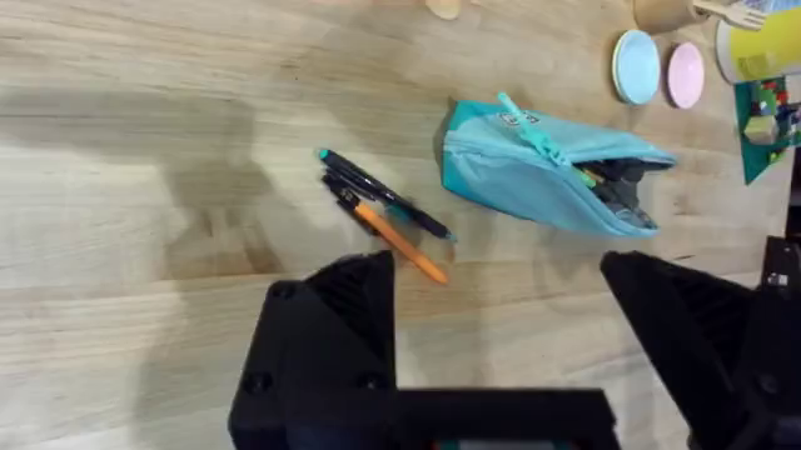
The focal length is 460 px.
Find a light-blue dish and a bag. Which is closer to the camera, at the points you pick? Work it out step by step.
Light-blue dish: pixel (635, 60), depth ≈ 51.1 cm
Bag: pixel (518, 155), depth ≈ 33.1 cm
Depths: 33.1 < 51.1
Answer: bag
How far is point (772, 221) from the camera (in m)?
0.769
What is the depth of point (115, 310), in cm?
27.6
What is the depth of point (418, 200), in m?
0.386
